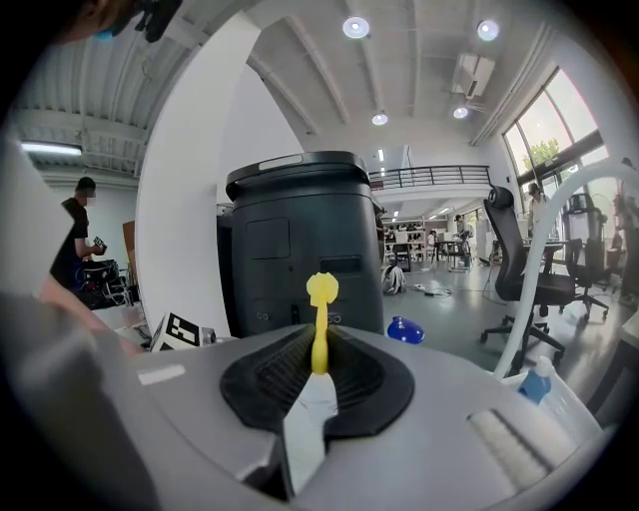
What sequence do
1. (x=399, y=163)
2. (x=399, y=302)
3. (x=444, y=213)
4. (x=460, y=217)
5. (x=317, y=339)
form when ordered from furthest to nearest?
(x=399, y=163), (x=444, y=213), (x=460, y=217), (x=399, y=302), (x=317, y=339)

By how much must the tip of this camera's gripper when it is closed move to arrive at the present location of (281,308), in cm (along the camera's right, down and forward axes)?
(-12.3, 13.4, 33.9)

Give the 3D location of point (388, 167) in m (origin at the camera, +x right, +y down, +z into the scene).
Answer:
(2.798, -3.479, 5.572)

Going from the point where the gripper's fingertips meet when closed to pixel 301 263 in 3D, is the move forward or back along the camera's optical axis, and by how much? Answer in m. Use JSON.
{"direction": "forward", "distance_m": 0.327}

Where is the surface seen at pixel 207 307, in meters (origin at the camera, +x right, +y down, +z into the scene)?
(-0.356, 0.180, 0.381)

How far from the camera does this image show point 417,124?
381.7 centimetres

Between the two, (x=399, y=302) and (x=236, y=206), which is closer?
(x=236, y=206)

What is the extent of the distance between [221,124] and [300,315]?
2.448ft

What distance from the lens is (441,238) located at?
4.360m

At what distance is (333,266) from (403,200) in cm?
581.8

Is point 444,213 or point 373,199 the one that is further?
point 444,213

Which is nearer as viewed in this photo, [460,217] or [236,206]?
[236,206]

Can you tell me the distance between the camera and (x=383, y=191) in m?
5.206

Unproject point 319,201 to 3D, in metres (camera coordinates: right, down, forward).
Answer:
(-0.007, -0.144, 0.433)

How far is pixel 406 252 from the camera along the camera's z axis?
157.45 inches

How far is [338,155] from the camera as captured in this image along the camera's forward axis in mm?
369

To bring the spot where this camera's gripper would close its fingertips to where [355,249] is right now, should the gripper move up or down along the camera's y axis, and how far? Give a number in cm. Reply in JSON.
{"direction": "up", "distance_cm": 5.5}

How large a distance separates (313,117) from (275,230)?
607.7 cm

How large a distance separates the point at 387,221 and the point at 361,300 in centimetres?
571.1

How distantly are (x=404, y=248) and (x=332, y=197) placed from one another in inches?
170.81

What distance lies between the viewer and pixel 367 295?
43.5 centimetres

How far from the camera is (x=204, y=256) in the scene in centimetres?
38.9

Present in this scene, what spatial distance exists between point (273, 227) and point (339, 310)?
0.324m

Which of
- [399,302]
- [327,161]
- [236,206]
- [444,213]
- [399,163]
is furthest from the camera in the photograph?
[399,163]

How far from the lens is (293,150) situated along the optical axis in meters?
2.497

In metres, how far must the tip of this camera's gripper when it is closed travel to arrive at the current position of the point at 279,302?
0.381

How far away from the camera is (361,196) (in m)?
0.445
